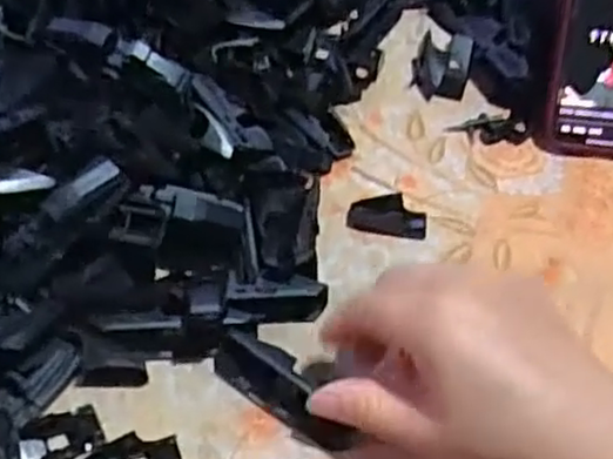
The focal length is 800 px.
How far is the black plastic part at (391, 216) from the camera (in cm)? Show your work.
Opposite edges: (347, 209), (426, 220)
Real size ≈ 4.2 cm
Apparent size = √((426 - 347)² + (220 - 209)²) = 80 px
Depth = focal length × real size / apparent size = 800 × 4.2 / 80 = 42.0 cm
